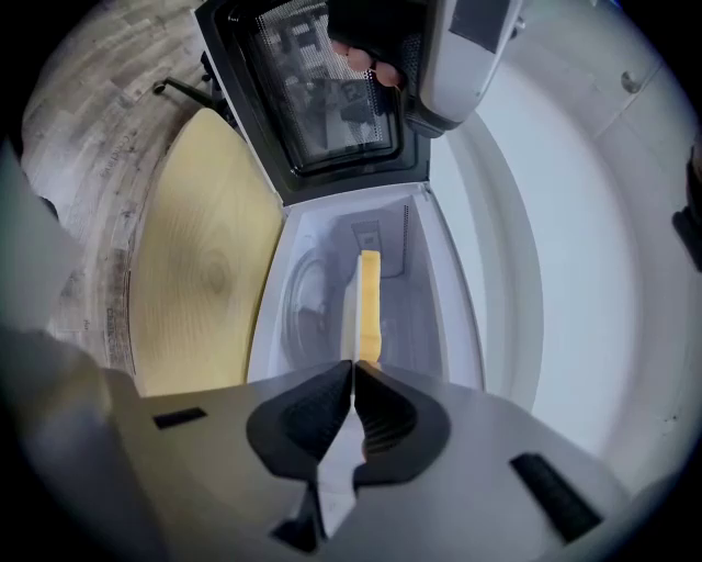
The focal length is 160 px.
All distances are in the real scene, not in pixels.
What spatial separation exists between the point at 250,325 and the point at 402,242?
0.321m

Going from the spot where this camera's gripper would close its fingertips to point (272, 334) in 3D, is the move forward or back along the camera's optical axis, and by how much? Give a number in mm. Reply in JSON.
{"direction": "forward", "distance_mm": 76}

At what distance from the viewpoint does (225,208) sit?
0.537 ft

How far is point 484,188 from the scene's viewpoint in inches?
25.34

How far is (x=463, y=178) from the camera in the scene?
667 millimetres

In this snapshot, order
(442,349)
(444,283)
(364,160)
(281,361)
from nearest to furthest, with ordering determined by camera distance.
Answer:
(442,349) → (444,283) → (281,361) → (364,160)

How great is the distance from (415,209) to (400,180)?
49mm

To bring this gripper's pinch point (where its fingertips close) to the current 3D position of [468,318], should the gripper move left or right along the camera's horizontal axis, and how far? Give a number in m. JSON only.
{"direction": "right", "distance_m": 0.116}

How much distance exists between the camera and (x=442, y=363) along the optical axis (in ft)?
0.441

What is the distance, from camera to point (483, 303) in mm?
602

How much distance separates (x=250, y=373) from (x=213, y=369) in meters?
0.044

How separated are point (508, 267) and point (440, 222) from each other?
2.346 ft

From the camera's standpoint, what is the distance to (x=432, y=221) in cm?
19.9

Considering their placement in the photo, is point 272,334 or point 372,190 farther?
point 372,190

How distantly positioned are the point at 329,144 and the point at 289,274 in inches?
7.76

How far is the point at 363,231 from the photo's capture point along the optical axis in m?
0.354

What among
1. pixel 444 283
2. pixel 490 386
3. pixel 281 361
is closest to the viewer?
pixel 444 283

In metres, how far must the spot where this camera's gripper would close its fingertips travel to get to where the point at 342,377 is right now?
0.016

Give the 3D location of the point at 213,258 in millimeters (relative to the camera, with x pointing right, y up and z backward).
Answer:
(-157, 24, -151)

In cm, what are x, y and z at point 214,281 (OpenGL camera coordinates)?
(-15.5, -0.1, -15.1)

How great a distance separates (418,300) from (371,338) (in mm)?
294

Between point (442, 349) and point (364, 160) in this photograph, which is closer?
point (442, 349)

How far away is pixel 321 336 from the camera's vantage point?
0.302m

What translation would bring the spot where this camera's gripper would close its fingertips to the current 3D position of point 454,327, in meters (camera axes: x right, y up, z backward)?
(0.101, 0.009, -0.032)

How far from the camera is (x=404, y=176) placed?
0.216 m

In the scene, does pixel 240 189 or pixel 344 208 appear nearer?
pixel 240 189

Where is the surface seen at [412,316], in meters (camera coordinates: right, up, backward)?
(0.152, -0.094, -0.410)
